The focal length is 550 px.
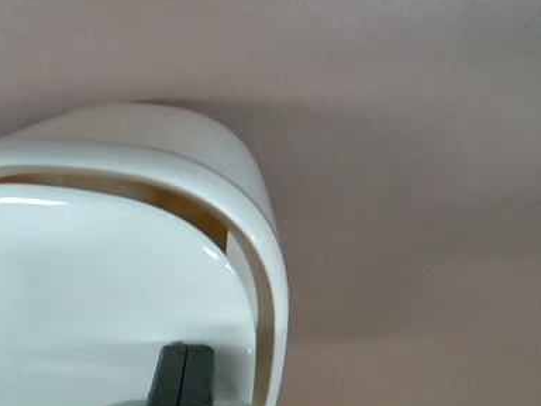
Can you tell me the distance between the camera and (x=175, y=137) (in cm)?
19.9

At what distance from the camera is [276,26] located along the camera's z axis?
0.878 ft

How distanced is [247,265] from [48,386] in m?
0.07

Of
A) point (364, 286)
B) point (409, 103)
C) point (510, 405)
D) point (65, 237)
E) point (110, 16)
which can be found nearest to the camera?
point (65, 237)

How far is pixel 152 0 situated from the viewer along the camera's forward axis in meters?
0.26

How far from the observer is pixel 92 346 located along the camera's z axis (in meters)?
0.16

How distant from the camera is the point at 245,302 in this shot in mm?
164

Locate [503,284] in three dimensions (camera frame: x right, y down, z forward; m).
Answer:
(0.131, 0.045, 0.319)

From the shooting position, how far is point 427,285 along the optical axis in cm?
31.7

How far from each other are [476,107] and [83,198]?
21.4cm

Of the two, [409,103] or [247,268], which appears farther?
[409,103]

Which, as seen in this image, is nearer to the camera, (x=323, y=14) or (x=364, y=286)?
(x=323, y=14)

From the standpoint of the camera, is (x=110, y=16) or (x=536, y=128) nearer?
(x=110, y=16)

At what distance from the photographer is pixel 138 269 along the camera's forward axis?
6.21 inches

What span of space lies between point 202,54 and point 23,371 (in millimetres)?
171

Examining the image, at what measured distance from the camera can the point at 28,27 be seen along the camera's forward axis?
0.26 metres

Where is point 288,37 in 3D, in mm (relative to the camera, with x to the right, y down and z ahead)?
(9, -83, 270)

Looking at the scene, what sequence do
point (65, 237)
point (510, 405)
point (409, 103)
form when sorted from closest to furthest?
1. point (65, 237)
2. point (409, 103)
3. point (510, 405)

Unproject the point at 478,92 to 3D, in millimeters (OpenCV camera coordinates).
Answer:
(106, -57, 283)

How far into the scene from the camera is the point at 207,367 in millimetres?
139

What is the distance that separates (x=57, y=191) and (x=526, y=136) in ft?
0.79

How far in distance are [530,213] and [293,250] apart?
0.425 feet

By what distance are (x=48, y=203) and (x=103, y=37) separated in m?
0.14
